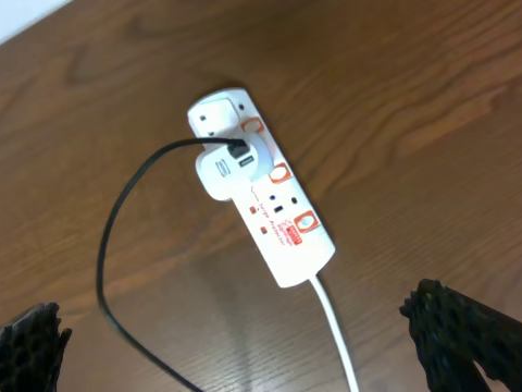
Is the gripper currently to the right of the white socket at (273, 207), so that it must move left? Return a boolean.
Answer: false
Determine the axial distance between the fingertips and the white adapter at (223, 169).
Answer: About 232 mm, forward only.
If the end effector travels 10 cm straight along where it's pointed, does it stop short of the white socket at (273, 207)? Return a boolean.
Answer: true
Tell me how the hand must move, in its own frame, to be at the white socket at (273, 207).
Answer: The fingertips will meet the white socket at (273, 207) after a gripper-frame move of 50 mm to the right, 84 mm down and 239 mm forward.
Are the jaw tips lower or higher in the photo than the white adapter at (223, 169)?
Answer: In the photo, the jaw tips appear lower than the white adapter at (223, 169).
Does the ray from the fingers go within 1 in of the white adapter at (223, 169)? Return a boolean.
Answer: false
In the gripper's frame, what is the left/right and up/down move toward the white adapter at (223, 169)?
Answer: Go 1 mm to the right and 42 mm down.
